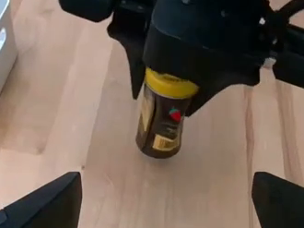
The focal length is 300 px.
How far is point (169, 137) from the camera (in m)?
0.284
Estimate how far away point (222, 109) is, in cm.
38.8
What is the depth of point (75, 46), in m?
0.403
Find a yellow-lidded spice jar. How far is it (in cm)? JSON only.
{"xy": [162, 120], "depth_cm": 26.4}
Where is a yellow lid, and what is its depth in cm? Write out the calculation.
Pixel: (166, 86)
Edges: (145, 79), (194, 94)
Span in pixels = sqrt((194 - 145)^2 + (94 - 79)^2) = 51 px
Actual span ≈ 4.1 cm
Depth = focal length * actual span / span in pixels = 300 * 4.1 / 51 = 24.1 cm
